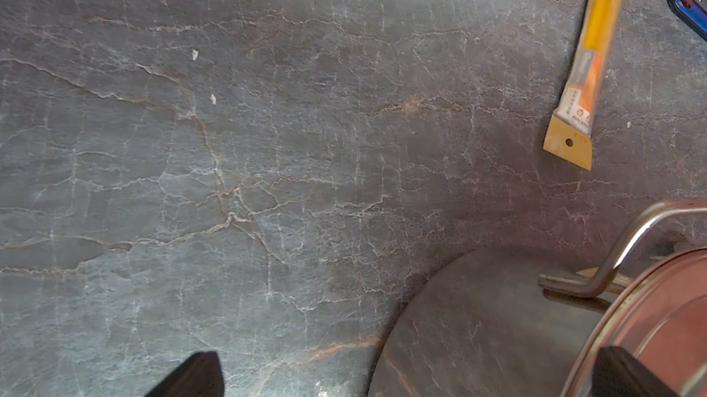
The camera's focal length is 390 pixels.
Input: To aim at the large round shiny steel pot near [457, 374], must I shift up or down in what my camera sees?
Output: down
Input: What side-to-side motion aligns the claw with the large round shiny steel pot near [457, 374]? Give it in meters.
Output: 0.027 to the right
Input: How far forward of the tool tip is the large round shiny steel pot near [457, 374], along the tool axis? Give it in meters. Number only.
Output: 0.077
